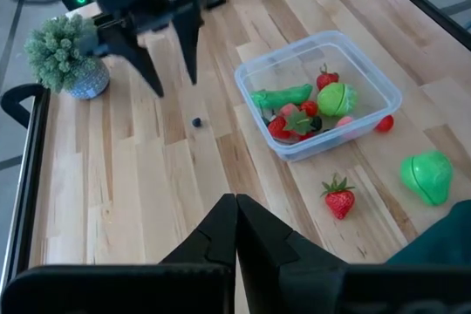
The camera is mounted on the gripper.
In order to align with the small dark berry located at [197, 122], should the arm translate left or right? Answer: left
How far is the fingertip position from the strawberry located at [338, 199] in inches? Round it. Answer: 10
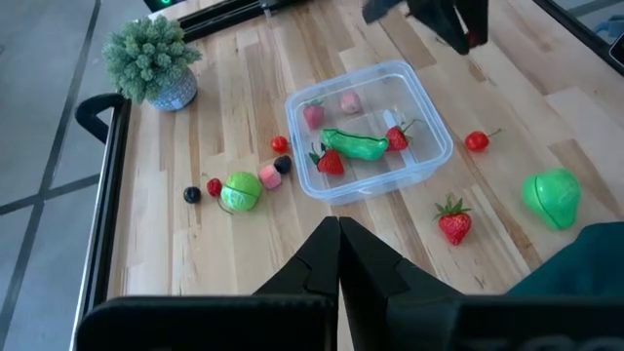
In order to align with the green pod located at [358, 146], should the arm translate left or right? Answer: right
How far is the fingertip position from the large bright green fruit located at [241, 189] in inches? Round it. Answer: 12
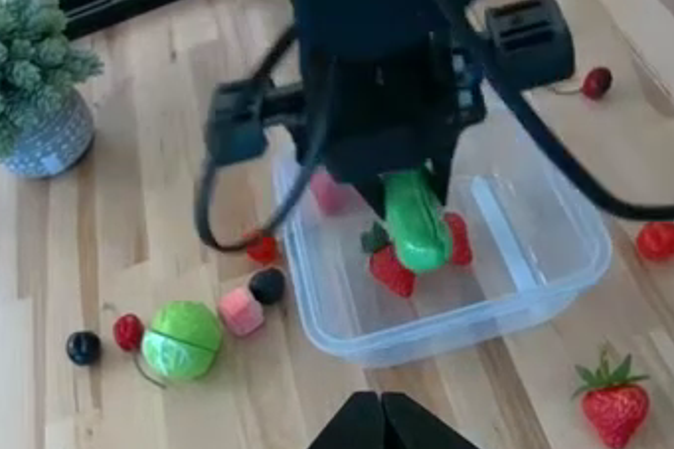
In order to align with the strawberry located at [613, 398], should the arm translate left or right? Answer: right
